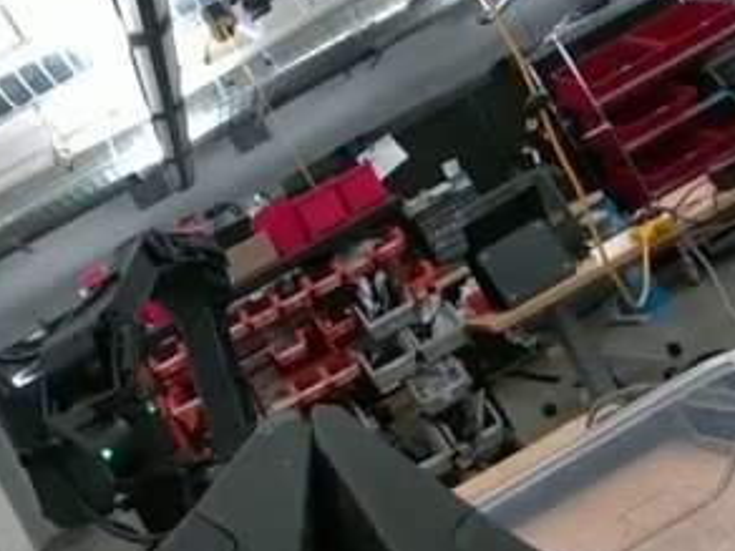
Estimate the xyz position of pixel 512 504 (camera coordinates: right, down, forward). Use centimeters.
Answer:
(7.0, 11.4, 42.2)

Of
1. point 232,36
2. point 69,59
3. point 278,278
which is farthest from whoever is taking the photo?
point 232,36

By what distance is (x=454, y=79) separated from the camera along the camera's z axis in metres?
5.30

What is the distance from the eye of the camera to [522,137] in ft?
17.07

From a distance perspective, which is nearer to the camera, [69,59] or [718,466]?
[718,466]

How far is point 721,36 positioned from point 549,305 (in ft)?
9.30

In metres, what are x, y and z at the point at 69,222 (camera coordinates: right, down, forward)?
(-1.869, -0.336, 4.921)

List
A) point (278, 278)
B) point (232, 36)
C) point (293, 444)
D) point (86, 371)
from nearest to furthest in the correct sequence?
point (293, 444) → point (86, 371) → point (278, 278) → point (232, 36)

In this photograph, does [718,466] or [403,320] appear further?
[403,320]

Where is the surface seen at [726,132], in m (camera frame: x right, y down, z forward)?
(2.004, -0.812, 5.132)

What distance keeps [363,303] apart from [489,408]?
1.811 ft

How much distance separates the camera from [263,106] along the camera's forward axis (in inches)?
198.45

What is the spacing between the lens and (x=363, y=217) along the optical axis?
2.69 m

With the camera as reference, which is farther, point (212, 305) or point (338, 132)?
point (338, 132)

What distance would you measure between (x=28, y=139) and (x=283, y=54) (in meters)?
1.57

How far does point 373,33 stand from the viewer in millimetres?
5094

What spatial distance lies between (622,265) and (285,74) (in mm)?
2744

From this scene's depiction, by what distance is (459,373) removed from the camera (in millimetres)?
2696

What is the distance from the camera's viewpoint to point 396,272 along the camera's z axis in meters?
2.73

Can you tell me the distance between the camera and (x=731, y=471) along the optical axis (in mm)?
443

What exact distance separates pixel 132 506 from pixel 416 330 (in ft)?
7.08

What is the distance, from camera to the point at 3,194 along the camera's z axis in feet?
15.03

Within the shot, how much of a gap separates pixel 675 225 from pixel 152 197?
3.21 metres
